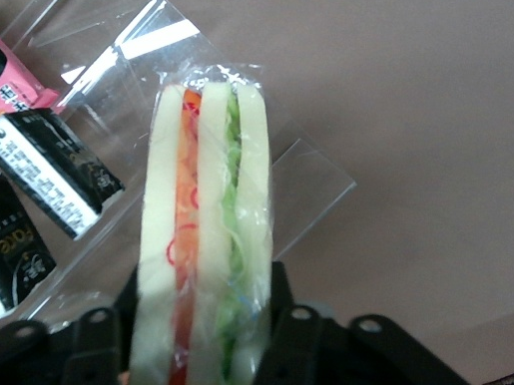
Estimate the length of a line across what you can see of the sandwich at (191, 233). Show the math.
Actual size ≈ 4.4 cm
Endpoints: (142, 231), (271, 237)
Apparent size = √((271 - 142)² + (237 - 231)²) = 129 px
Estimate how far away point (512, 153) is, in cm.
35.0
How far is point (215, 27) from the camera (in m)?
0.331
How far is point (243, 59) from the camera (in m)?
0.335
